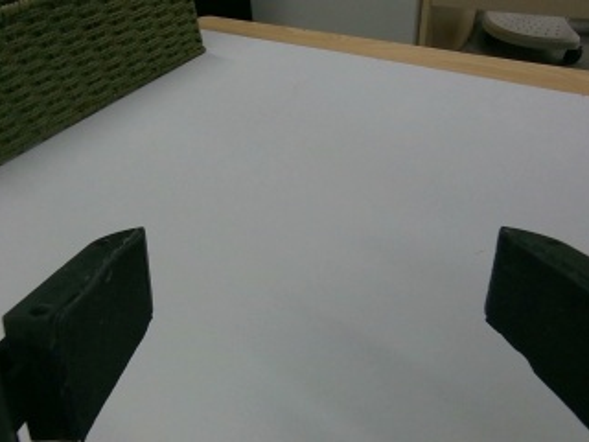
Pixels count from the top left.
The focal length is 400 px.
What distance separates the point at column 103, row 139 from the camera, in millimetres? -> 396
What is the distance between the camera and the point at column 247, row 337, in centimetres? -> 22
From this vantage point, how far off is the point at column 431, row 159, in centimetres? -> 32
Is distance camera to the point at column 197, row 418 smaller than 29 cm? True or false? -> true
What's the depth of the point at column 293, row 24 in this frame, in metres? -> 1.68
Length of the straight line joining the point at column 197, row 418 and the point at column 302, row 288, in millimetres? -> 91
